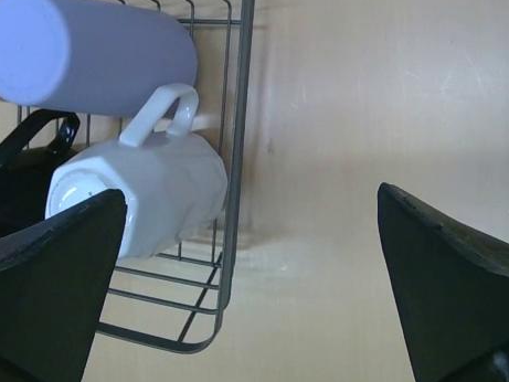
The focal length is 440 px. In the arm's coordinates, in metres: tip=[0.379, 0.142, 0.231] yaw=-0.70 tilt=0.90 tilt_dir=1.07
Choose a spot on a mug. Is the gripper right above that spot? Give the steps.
Mug: at (168, 171)
Going straight down, the gripper lands at: (321, 166)
Error right in the picture ≈ -0.082 m
Error up in the picture ≈ 0.001 m
Picture right, in the arm's axes = (cos(yaw), sin(yaw)) = (cos(-0.70), sin(-0.70)) = (0.765, -0.644)
Picture up, in the arm's axes = (-sin(yaw), cos(yaw)) = (0.644, 0.765)
Move = error right × picture right + error up × picture up = -0.082 × (0.765, -0.644) + 0.001 × (0.644, 0.765) = (-0.062, 0.054) m
New position = tip + move = (0.379, 0.142) + (-0.062, 0.054) = (0.317, 0.196) m
Length of the move = √((-0.062)² + 0.054²) = 0.082 m
Lined up (within 0.02 m)? 0.082 ≥ 0.02, so no
